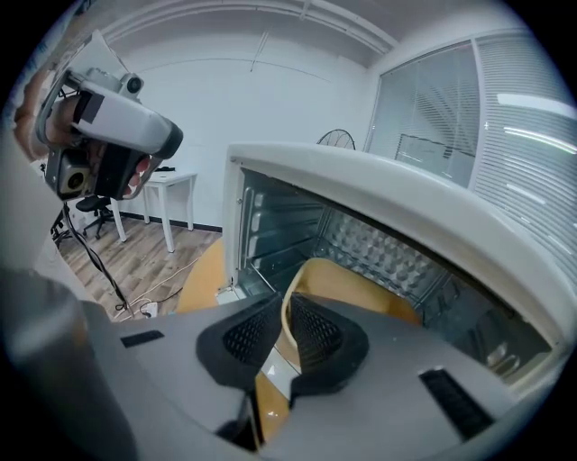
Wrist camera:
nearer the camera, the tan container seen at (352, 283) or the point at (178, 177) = tan container seen at (352, 283)
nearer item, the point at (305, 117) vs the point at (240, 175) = point at (240, 175)
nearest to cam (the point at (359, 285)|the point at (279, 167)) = point at (279, 167)
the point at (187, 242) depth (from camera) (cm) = 137.2
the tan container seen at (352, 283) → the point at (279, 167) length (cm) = 15.3
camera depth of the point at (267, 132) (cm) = 131.2
